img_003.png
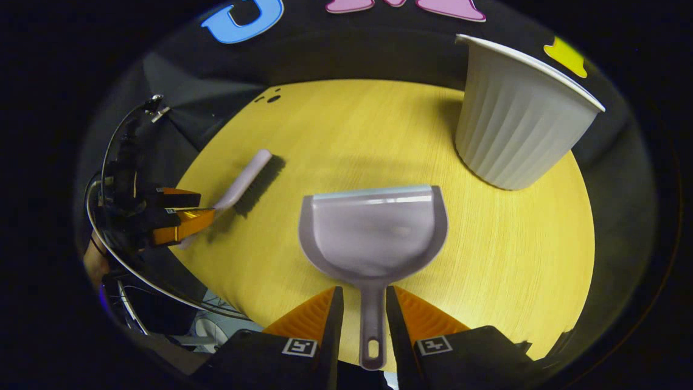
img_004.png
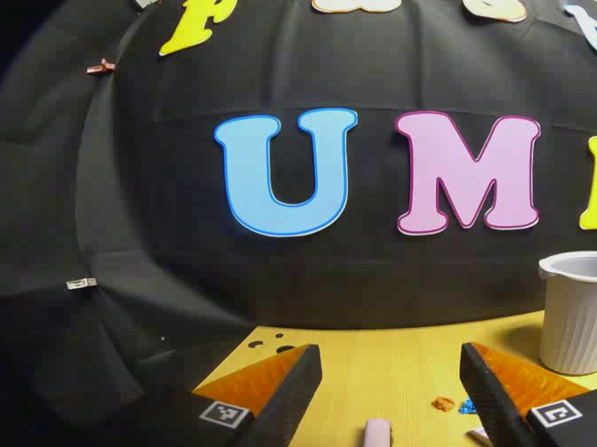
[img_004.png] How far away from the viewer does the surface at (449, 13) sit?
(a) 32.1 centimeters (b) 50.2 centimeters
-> b
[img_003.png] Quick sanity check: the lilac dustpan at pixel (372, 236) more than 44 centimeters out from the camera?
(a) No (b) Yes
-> a
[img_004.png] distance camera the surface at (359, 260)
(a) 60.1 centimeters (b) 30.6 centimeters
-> a
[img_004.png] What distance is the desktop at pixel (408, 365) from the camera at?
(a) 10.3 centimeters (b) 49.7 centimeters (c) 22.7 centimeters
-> b
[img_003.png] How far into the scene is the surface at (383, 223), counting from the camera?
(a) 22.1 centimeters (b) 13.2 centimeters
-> a
